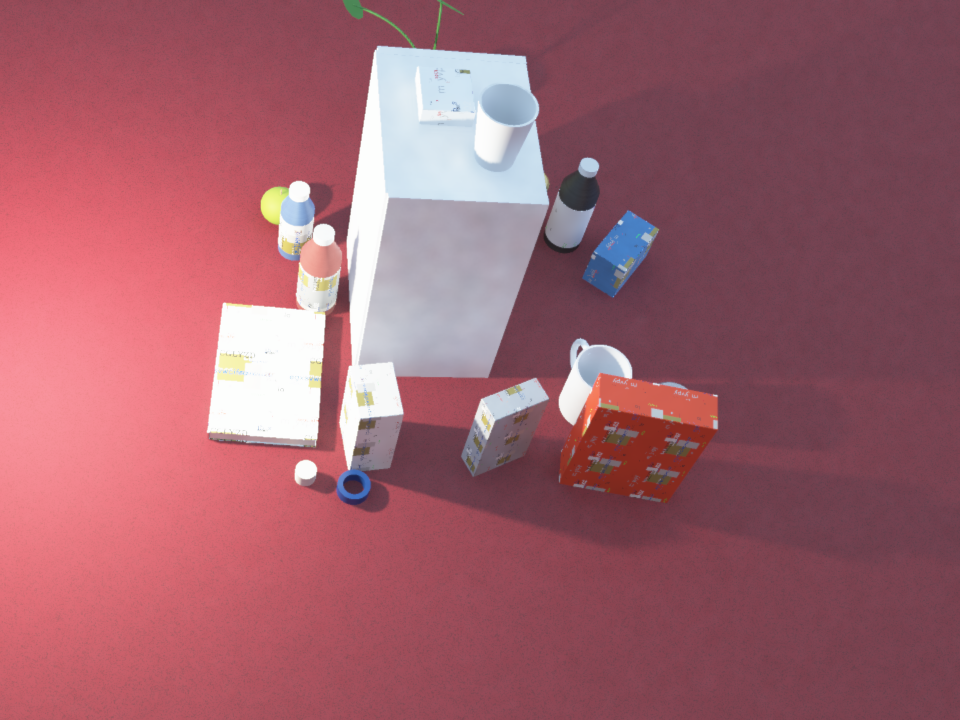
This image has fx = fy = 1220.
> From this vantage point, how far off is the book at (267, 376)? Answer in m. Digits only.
1.80
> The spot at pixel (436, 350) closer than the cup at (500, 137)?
Nope
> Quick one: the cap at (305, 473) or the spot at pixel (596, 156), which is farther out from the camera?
spot at pixel (596, 156)
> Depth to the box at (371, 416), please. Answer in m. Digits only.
1.64
